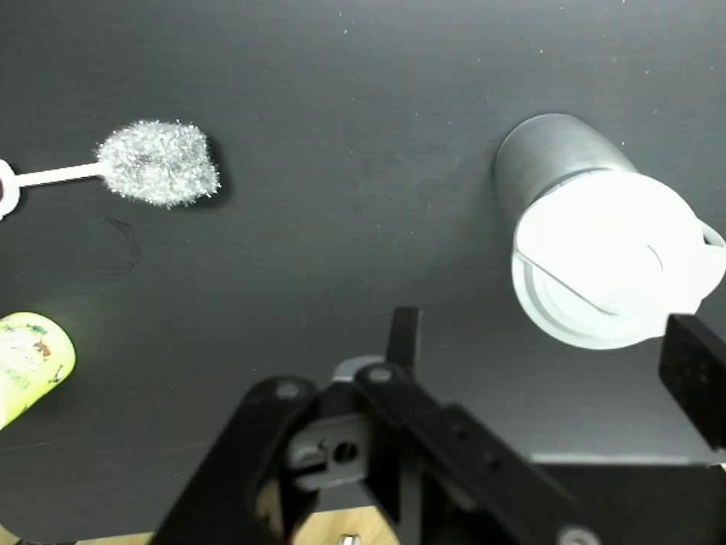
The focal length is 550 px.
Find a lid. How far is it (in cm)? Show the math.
Position in the image: (609, 243)
Endpoints: (512, 263), (700, 255)
Size in the image = sqrt((700 - 512)^2 + (263 - 255)^2) = 188 px
Actual size: about 8.5 cm
Depth = focal length * actual size / size in the image = 550 * 8.5 / 188 = 24.9 cm
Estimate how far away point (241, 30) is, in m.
0.45
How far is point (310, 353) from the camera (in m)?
0.56
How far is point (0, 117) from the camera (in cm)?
48.9
